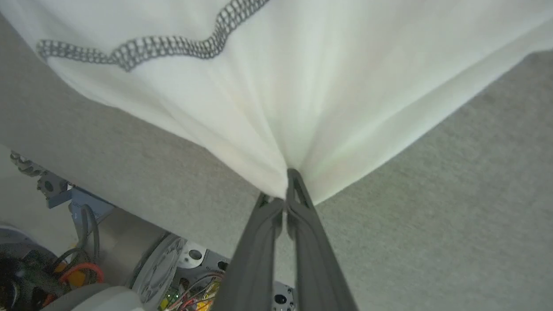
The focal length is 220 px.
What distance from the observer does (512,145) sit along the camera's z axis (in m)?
0.10

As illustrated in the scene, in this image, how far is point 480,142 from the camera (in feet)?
0.32

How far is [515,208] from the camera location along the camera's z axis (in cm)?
10.2

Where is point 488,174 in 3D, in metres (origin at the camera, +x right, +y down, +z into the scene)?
(0.101, 0.009, 0.101)

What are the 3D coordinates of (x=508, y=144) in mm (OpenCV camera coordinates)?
(106, -5, 96)

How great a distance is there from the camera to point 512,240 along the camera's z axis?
4.17 inches

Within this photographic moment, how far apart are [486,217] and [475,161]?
29 mm

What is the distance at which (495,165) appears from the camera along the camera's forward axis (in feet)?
0.33

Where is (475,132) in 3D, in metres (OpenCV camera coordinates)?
(0.092, -0.011, 0.098)

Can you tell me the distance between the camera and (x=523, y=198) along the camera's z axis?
10.0cm

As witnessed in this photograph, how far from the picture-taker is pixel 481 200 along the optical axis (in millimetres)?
103

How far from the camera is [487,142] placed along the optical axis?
98 mm

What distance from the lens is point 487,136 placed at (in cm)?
9.8
